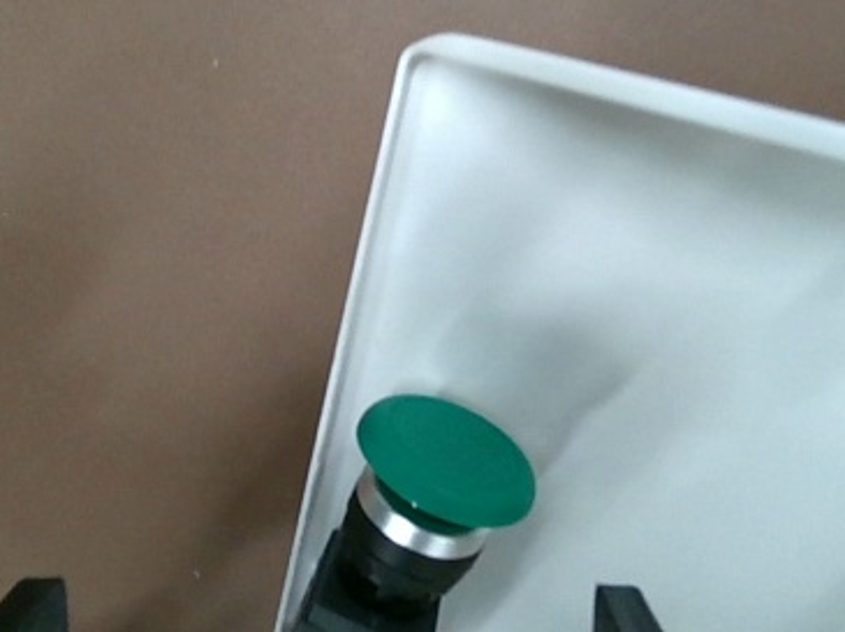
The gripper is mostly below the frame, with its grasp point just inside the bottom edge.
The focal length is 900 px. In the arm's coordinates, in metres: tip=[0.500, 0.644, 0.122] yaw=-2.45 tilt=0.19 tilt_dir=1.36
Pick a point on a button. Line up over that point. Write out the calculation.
Button: pixel (403, 591)
Spot straight below the gripper: (362, 536)
Error right in the image ~ 0.008 m
Error up in the image ~ -0.013 m
Image right, in the arm's axes = (cos(yaw), sin(yaw)) = (cos(-2.45), sin(-2.45)) = (-0.770, -0.638)
Image up, in the arm's axes = (-sin(yaw), cos(yaw)) = (0.638, -0.770)
Move = error right * image right + error up * image up = 0.008 * (-0.770, -0.638) + (-0.013) * (0.638, -0.770) = (-0.014, 0.005) m
Target = tip + move = (0.500, 0.644) + (-0.014, 0.005) = (0.486, 0.649) m
Length of the move = sqrt((-0.014)**2 + 0.005**2) = 0.015 m
Lined up before the move (within 0.02 m)? 0.015 < 0.02, so yes
